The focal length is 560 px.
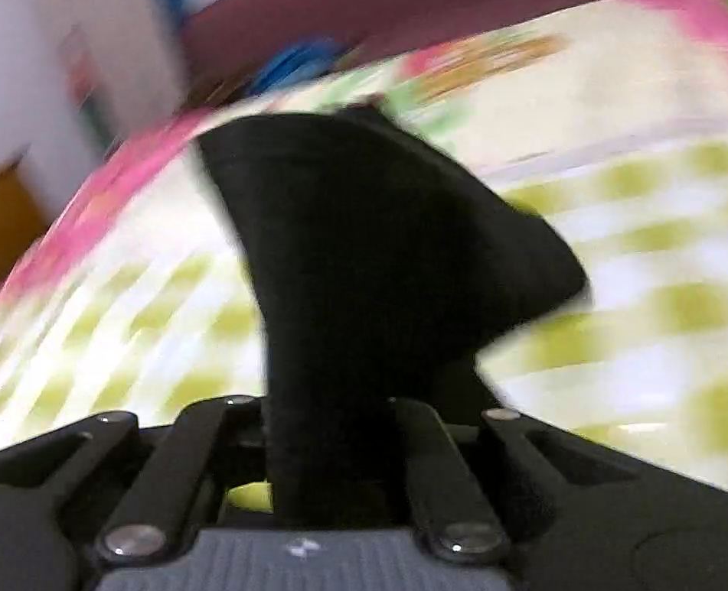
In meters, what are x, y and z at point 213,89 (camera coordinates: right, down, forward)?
(-0.598, -0.825, 2.153)

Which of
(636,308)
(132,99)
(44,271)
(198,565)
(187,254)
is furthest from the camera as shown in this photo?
(132,99)

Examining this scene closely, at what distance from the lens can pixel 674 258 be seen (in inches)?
16.69

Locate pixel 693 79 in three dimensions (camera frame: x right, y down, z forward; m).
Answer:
(0.433, -0.259, 0.612)

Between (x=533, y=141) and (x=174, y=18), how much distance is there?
2.106 meters

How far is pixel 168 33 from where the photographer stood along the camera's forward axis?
7.166ft

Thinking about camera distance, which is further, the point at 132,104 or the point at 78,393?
the point at 132,104

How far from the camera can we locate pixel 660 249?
17.30 inches

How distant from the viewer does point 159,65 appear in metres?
2.188

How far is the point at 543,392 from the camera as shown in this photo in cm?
37.8

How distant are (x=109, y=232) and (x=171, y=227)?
0.621 ft

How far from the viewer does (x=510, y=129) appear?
0.704 metres

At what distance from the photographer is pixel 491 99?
791 millimetres

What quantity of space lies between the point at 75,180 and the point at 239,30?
101.9 cm

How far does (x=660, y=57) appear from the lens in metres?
0.682

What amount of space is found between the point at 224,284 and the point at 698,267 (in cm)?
50.2

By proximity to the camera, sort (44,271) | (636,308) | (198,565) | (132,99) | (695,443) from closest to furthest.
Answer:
(198,565) → (695,443) → (636,308) → (44,271) → (132,99)

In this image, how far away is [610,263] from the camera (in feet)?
1.485

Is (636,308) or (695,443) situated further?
(636,308)

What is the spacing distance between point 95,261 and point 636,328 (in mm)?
796

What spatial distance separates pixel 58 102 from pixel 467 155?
229.8 centimetres

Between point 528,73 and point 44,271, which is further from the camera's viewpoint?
point 44,271

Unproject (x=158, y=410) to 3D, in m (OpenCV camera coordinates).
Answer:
(-0.186, 0.109, 0.499)
